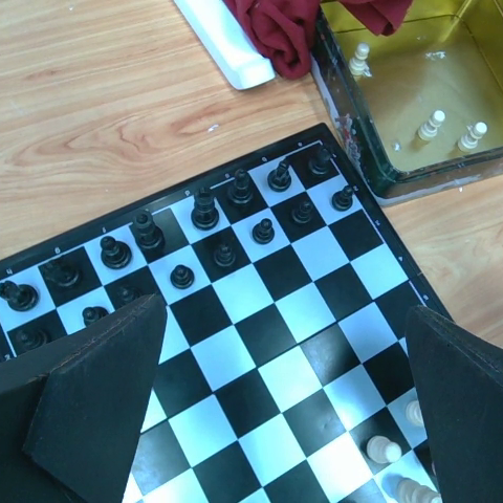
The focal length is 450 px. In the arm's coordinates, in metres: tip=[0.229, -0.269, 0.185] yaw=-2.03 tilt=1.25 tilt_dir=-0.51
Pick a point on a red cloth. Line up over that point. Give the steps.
Red cloth: pixel (276, 21)
Where the gripper would land: (249, 370)
Error right in the picture ≈ 0.004 m
Error up in the picture ≈ 0.247 m
Picture right, in the arm's axes = (cos(yaw), sin(yaw)) = (cos(-2.03), sin(-2.03)) = (-0.443, -0.896)
Picture up, in the arm's axes = (-sin(yaw), cos(yaw)) = (0.896, -0.443)
Move = error right × picture right + error up × picture up = 0.004 × (-0.443, -0.896) + 0.247 × (0.896, -0.443) = (0.220, -0.113) m
Goal = tip + move = (0.229, -0.269) + (0.220, -0.113) = (0.449, -0.382) m
Distance to move = √(0.220² + (-0.113)²) = 0.247 m
Lined up to begin with (within 0.02 m)? 0.247 ≥ 0.02, so no
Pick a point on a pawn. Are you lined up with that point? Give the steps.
Pawn: pixel (384, 451)
Where the gripper would land: (249, 370)
Error right in the picture ≈ 0.086 m
Error up in the picture ≈ -0.047 m
Picture right, in the arm's axes = (cos(yaw), sin(yaw)) = (cos(-2.03), sin(-2.03)) = (-0.443, -0.896)
Picture up, in the arm's axes = (-sin(yaw), cos(yaw)) = (0.896, -0.443)
Move = error right × picture right + error up × picture up = 0.086 × (-0.443, -0.896) + (-0.047) × (0.896, -0.443) = (-0.080, -0.056) m
Goal = tip + move = (0.229, -0.269) + (-0.080, -0.056) = (0.149, -0.325) m
Distance to move = √((-0.080)² + (-0.056)²) = 0.098 m
Lined up (within 0.02 m)? 0.098 ≥ 0.02, so no
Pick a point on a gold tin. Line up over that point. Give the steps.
Gold tin: pixel (458, 65)
Where the gripper would land: (249, 370)
Error right in the picture ≈ 0.180 m
Error up in the picture ≈ 0.283 m
Picture right, in the arm's axes = (cos(yaw), sin(yaw)) = (cos(-2.03), sin(-2.03)) = (-0.443, -0.896)
Picture up, in the arm's axes = (-sin(yaw), cos(yaw)) = (0.896, -0.443)
Move = error right × picture right + error up × picture up = 0.180 × (-0.443, -0.896) + 0.283 × (0.896, -0.443) = (0.174, -0.287) m
Goal = tip + move = (0.229, -0.269) + (0.174, -0.287) = (0.403, -0.556) m
Distance to move = √(0.174² + (-0.287)²) = 0.336 m
Lined up to begin with (within 0.02 m)? 0.336 ≥ 0.02, so no
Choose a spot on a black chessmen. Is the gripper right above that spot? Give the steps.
Black chessmen: pixel (20, 293)
Where the gripper would land: (249, 370)
Error right in the picture ≈ -0.142 m
Error up in the picture ≈ 0.038 m
Picture right, in the arm's axes = (cos(yaw), sin(yaw)) = (cos(-2.03), sin(-2.03)) = (-0.443, -0.896)
Picture up, in the arm's axes = (-sin(yaw), cos(yaw)) = (0.896, -0.443)
Move = error right × picture right + error up × picture up = -0.142 × (-0.443, -0.896) + 0.038 × (0.896, -0.443) = (0.097, 0.110) m
Goal = tip + move = (0.229, -0.269) + (0.097, 0.110) = (0.326, -0.159) m
Distance to move = √(0.097² + 0.110²) = 0.147 m
Lined up (within 0.02 m)? 0.147 ≥ 0.02, so no
